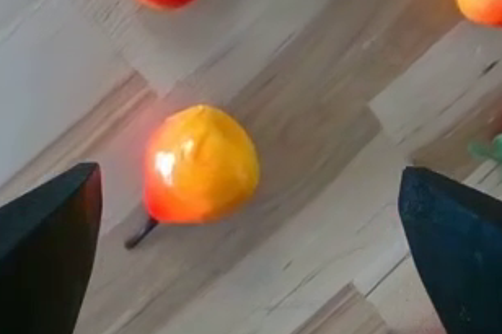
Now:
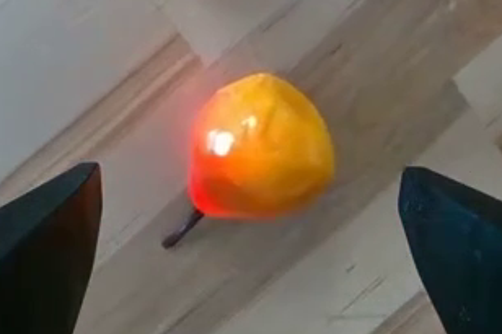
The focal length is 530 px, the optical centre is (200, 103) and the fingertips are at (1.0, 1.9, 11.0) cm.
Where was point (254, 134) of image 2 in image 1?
[189, 155]
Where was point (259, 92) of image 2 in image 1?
[197, 120]
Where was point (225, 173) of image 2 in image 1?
[169, 187]
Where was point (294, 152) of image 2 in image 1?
[222, 170]
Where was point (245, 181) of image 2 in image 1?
[184, 194]
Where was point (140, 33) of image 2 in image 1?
[105, 71]
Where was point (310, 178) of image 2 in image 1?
[235, 191]
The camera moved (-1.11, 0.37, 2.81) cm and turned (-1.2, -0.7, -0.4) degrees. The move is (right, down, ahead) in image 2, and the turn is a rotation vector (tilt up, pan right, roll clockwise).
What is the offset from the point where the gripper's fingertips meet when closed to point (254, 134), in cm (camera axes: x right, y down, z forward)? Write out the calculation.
Match in image 1: (189, 155)
Lens distortion: small
Without the rotation = (189, 155) rotated by (1.2, 0.7, 0.4) degrees = (195, 144)
Parallax in x = 195 - 254 = -59 px
Pixels from centre = 195 - 200 = -5 px
Depth = (focal length * move right - pixels from centre * move ahead) / parallax = (530 * (-1.11) - (-5) * 2.81) / (-59) = (-588.3 - (-14.05)) / (-59) = -574.25 / (-59) = 9.7 cm
Right of the camera = (x - centre x) * depth / focal length = (254 - 200) * 9.7 / 530 = 1.0 cm
Down from the camera = (y - centre y) * depth / focal length = (134 - 103) * 9.7 / 530 = 0.6 cm
Offset = (right, down, depth) - fingertips = (1.0, 0.6, 9.7) - (1.0, 1.9, 11.0) = (0.0, -1.3, -1.3) cm
Between the fingers? maybe
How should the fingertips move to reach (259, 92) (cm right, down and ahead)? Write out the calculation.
Match in image 1: (197, 120)
Lens distortion: small
Without the rotation = (197, 120) rotated by (1.2, 0.7, 0.4) degrees = (203, 109)
Parallax in x = 203 - 259 = -56 px
Pixels from centre = 203 - 200 = 3 px
Depth = (focal length * move right - pixels from centre * move ahead) / parallax = (530 * (-1.11) - 3 * 2.81) / (-56) = (-588.3 - 8.43) / (-56) = -596.73 / (-56) = 10.7 cm
Right of the camera = (x - centre x) * depth / focal length = (259 - 200) * 10.7 / 530 = 1.2 cm
Down from the camera = (y - centre y) * depth / focal length = (92 - 103) * 10.7 / 530 = -0.2 cm
Offset = (right, down, depth) - fingertips = (1.2, -0.2, 10.7) - (1.0, 1.9, 11.0) = (0.2, -2.1, -0.3) cm
Between the fingers? no
